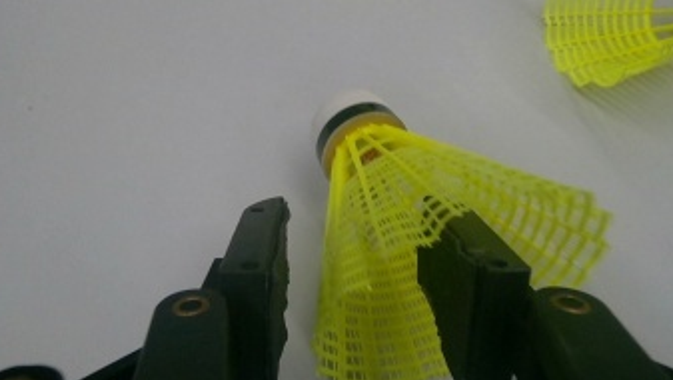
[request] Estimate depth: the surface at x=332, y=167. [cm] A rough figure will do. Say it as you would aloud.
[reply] Ten centimetres.
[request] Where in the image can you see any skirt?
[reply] x=394, y=265
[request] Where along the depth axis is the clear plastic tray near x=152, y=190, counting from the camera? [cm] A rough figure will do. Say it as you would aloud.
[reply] Can't see any clear plastic tray.
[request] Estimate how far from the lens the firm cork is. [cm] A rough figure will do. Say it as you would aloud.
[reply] Ten centimetres.
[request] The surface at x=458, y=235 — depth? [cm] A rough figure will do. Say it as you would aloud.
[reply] Eight centimetres.
